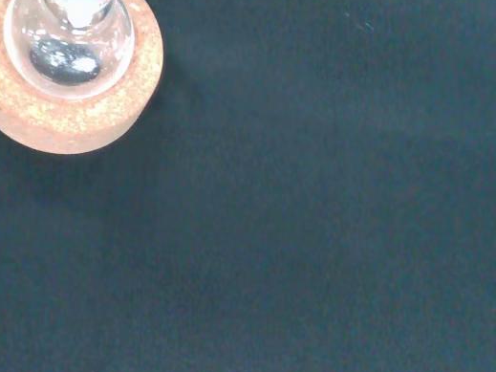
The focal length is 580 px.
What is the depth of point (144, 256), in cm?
25.2
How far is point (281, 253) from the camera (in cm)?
27.1
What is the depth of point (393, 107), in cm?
31.1
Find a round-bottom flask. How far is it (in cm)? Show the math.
Position in the image: (68, 27)
Opposite edges: (5, 20), (130, 20)
Size in pixels = 130 - 5 = 125 px
Real size ~ 4.7 cm
Distance from the camera = focal length * real size / size in pixels = 580 * 4.7 / 125 = 21.8 cm
